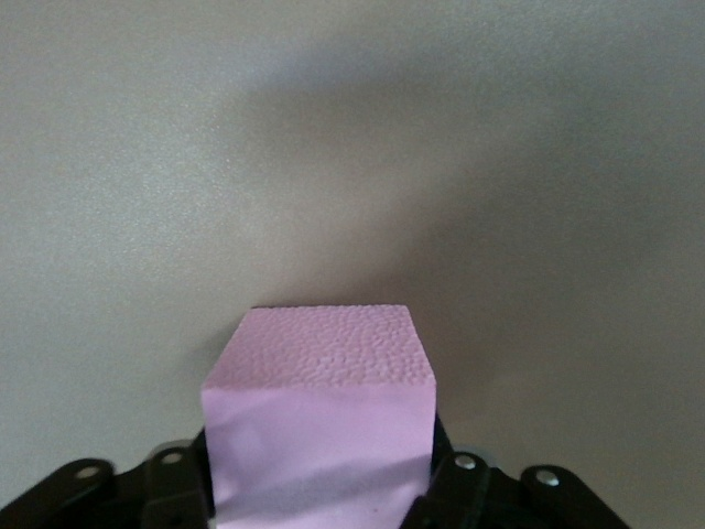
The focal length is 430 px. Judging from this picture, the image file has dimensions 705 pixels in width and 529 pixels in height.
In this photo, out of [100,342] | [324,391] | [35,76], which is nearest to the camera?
[324,391]

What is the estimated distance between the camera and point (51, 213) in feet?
0.49

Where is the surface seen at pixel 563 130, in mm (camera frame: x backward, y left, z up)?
(-148, -72, 48)

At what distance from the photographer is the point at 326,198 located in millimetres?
151

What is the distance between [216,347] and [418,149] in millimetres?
106

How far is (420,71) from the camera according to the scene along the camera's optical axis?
0.14 metres

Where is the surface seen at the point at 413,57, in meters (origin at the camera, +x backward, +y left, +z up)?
(-0.139, -0.019, 0.069)

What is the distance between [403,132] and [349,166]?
0.071ft

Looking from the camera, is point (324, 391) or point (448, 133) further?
point (448, 133)

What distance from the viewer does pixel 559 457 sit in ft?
0.62

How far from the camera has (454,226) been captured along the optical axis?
156 millimetres

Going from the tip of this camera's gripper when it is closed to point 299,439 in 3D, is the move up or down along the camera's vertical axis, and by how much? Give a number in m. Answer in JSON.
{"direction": "up", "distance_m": 0.018}

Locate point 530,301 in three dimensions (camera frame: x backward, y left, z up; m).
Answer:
(-0.166, -0.068, -0.013)

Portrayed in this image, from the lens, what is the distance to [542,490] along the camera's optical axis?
10.0cm

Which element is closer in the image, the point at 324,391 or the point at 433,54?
the point at 324,391

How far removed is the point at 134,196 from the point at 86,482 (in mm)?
91

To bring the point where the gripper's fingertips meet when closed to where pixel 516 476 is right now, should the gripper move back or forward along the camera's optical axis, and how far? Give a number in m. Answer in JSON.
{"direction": "forward", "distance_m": 0.026}

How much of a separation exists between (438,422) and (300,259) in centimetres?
7.4

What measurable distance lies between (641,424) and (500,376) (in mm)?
70

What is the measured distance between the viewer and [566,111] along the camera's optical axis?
14.6 cm

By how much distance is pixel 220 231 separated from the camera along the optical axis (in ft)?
0.50

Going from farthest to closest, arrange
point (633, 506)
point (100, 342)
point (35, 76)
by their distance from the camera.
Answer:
point (633, 506)
point (100, 342)
point (35, 76)

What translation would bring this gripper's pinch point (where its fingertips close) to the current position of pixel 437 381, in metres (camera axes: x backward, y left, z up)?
(-0.011, -0.044, 0.016)

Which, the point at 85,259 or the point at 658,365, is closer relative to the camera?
the point at 85,259

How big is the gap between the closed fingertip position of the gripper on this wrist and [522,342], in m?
0.08

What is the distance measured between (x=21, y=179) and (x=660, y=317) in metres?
0.24

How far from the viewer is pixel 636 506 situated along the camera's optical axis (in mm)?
198
